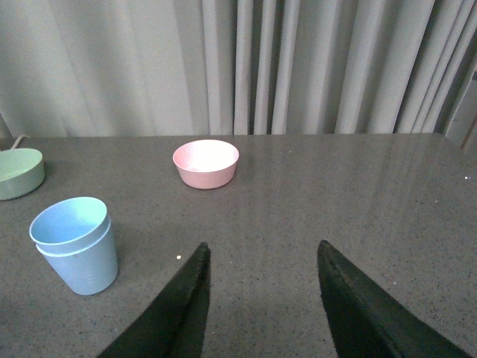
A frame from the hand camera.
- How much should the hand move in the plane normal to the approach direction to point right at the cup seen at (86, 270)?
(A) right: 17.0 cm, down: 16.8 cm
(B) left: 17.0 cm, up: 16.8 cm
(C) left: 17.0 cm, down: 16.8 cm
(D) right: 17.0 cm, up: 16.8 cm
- C
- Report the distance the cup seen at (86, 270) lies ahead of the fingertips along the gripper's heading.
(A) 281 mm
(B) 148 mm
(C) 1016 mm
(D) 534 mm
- B
